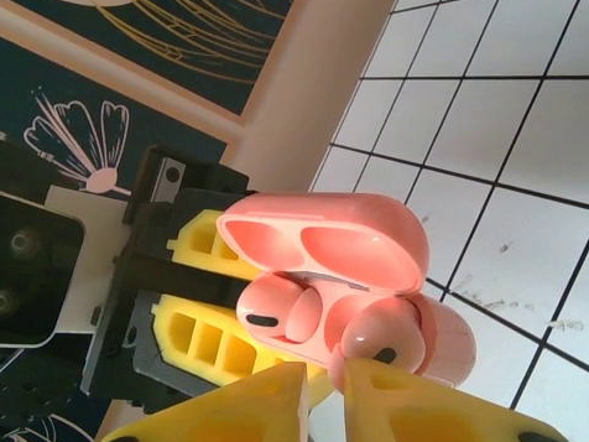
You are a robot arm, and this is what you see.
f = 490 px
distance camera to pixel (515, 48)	0.44 m
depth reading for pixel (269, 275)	0.13 m
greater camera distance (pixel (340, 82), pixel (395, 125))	Pixel (340, 82)
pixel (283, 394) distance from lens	0.08 m
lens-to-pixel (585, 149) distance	0.35 m
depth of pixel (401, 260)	0.10 m
